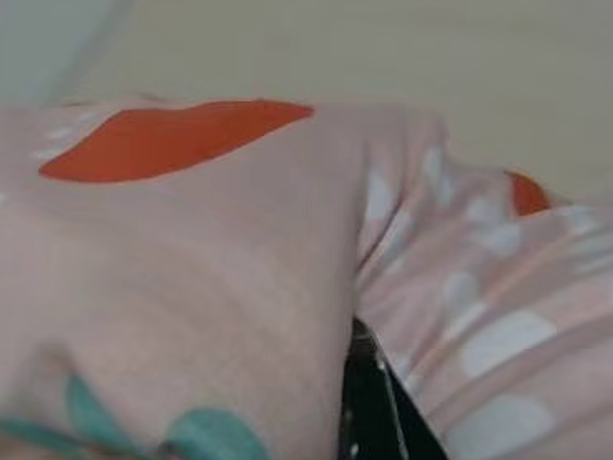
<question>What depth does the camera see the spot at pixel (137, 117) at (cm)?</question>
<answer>About 14.4 cm.</answer>
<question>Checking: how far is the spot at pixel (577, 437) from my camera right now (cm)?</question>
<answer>The camera is 7.9 cm from the spot at pixel (577, 437).</answer>
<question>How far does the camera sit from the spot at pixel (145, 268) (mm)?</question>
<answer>82 mm.</answer>
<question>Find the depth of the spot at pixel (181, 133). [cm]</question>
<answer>Roughly 12.8 cm.</answer>
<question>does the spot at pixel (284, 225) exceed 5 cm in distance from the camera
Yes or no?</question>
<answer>Yes.</answer>
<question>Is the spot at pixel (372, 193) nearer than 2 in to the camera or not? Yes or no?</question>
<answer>No.</answer>
